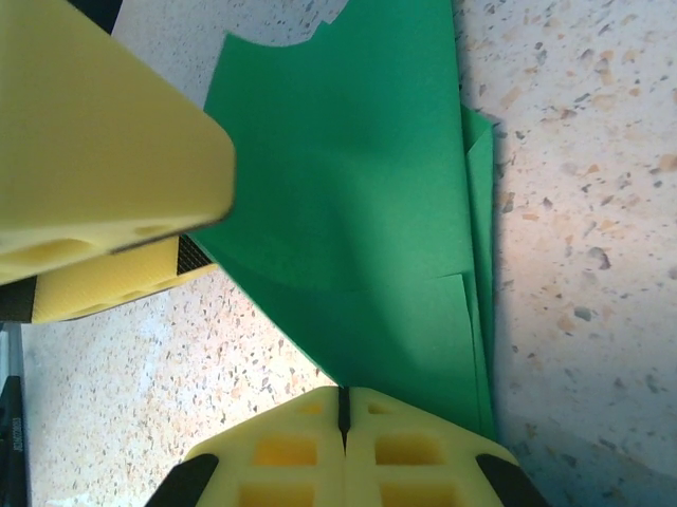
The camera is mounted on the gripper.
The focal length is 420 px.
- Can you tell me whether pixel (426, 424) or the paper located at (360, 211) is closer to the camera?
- pixel (426, 424)
